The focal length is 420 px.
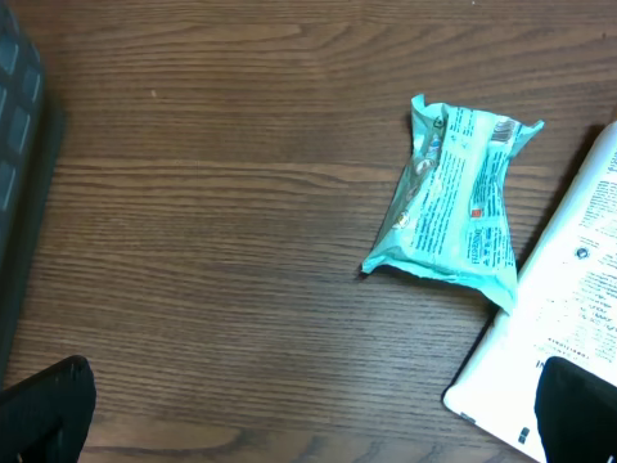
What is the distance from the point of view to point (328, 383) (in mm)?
224

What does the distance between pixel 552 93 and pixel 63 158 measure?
0.338m

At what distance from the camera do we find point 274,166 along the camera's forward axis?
275 mm

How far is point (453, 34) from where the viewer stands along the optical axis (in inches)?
12.01

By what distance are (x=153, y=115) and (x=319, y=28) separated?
13.9 cm

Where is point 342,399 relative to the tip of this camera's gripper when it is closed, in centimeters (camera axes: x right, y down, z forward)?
(1.9, 5.5, 12.6)

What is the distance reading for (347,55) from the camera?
0.998 ft

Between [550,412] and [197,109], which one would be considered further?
[197,109]

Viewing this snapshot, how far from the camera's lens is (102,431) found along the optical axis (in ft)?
0.734

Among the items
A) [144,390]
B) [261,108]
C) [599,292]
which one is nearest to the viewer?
[599,292]

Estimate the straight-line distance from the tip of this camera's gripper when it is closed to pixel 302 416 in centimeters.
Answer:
14.0

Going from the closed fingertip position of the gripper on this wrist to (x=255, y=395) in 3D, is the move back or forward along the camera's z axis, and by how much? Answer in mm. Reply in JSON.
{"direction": "forward", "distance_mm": 130}

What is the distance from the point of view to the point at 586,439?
7.0 cm

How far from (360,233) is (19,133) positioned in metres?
0.202

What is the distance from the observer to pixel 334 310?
0.238m

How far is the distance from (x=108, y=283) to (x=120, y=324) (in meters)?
0.027

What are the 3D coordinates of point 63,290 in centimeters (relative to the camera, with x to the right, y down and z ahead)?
(-15.0, 3.6, 25.4)

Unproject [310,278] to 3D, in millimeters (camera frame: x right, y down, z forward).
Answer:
(1, 28, 246)

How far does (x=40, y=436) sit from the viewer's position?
0.077 meters

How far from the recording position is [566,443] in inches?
2.98

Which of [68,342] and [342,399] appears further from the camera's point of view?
[68,342]

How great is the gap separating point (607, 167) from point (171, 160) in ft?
0.851

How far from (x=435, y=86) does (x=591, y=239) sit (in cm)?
14.2

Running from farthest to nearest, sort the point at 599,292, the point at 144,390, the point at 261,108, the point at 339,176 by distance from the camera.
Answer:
the point at 261,108 > the point at 339,176 > the point at 144,390 > the point at 599,292

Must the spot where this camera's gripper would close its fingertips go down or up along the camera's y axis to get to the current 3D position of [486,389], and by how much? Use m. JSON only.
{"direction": "down", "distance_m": 0.045}

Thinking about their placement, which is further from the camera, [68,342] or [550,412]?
[68,342]

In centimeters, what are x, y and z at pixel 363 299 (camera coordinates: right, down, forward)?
(3.1, 3.9, 24.0)
